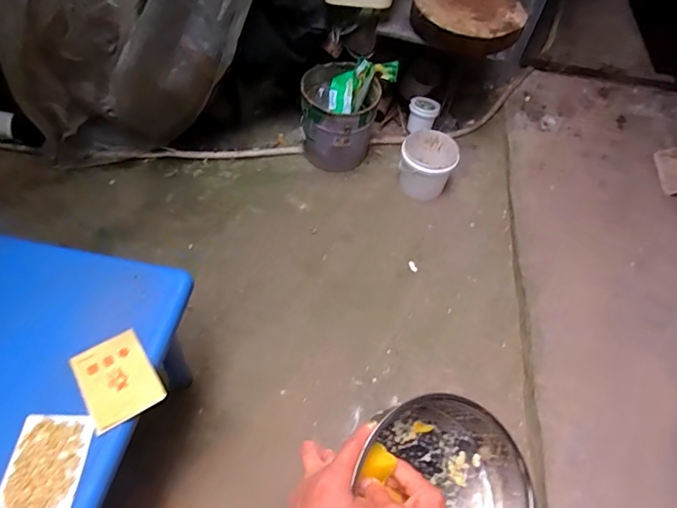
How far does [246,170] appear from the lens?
1785 millimetres

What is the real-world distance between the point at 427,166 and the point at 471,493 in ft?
4.354

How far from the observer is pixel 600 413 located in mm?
1292

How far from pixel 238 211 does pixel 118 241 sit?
16.71 inches

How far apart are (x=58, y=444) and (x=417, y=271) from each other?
1122 millimetres

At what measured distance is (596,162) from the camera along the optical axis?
6.073 ft

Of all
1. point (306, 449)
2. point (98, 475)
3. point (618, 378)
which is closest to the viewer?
point (306, 449)

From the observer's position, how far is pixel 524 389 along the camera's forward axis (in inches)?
54.70

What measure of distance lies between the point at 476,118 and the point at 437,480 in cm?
173.5

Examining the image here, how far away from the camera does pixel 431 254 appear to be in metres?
1.636

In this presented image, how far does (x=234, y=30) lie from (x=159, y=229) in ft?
2.310

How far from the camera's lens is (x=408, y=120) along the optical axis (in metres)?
1.908

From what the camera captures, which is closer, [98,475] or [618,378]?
[98,475]

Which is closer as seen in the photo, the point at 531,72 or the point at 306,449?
the point at 306,449

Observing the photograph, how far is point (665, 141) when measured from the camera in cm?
186.6

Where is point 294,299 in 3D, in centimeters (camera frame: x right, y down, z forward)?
(-14.2, 14.5, 152.1)

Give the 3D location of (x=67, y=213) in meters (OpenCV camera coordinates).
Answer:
(-0.950, -0.143, 1.656)

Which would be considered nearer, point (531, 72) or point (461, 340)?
point (461, 340)

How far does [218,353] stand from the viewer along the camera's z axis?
137.1cm

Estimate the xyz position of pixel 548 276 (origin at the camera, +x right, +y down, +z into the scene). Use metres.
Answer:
(0.703, 0.074, 1.585)

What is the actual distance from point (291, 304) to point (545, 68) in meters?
1.585

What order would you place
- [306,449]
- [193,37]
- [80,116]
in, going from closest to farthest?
1. [306,449]
2. [193,37]
3. [80,116]

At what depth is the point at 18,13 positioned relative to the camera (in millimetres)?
1385
